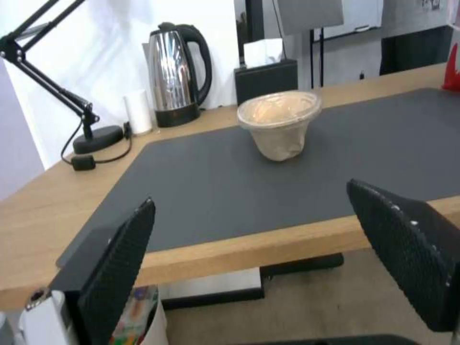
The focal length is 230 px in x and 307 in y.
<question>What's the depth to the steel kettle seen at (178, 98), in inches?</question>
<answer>28.6 inches</answer>
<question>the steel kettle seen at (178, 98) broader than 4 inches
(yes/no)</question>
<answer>yes</answer>
